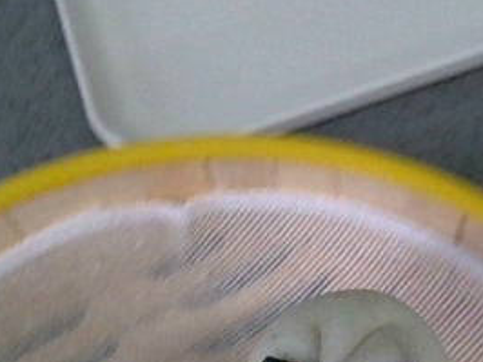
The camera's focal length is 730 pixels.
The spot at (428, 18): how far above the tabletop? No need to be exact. It's 0.00 m up.
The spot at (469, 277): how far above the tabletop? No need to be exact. It's 0.04 m up.
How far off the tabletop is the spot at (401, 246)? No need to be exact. It's 0.04 m up.
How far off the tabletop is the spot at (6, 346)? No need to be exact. It's 0.03 m up.
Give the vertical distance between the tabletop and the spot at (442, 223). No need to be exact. It's 0.05 m up.
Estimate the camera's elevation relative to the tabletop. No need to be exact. The camera is at 0.19 m.
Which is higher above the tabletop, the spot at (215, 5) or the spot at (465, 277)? The spot at (465, 277) is higher.
